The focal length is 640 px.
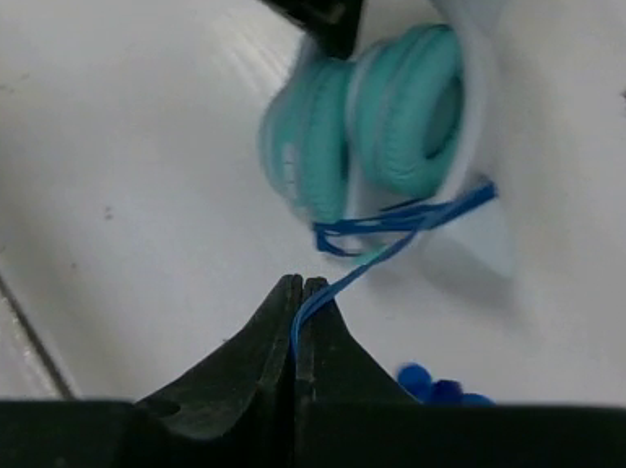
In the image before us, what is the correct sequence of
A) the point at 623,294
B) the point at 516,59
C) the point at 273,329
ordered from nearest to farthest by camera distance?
the point at 273,329 → the point at 623,294 → the point at 516,59

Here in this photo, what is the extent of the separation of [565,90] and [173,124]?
0.25m

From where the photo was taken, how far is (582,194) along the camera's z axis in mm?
376

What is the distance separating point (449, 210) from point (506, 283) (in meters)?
0.08

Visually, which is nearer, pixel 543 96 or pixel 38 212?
pixel 543 96

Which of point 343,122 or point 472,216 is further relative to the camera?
point 472,216

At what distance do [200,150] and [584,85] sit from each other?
0.24 metres

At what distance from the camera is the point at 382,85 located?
0.990ft

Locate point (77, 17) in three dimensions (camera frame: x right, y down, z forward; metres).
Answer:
(-0.164, -0.151, 0.440)

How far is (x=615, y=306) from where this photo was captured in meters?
0.37

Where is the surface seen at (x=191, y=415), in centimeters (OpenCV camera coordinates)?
(-1.4, 2.0, 7.2)

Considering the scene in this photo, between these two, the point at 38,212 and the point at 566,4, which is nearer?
the point at 566,4

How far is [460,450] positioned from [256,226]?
0.38m

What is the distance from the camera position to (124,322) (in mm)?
411

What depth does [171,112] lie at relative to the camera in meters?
0.42

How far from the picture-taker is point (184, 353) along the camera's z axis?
1.321 feet

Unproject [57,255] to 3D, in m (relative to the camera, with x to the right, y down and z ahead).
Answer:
(-0.168, 0.014, 0.423)

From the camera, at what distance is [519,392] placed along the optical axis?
370 millimetres

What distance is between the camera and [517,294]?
37.5 centimetres

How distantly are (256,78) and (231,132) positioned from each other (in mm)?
39

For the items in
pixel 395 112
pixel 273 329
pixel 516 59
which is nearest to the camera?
pixel 273 329

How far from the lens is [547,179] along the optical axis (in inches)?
14.95

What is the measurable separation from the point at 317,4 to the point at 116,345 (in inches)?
9.91
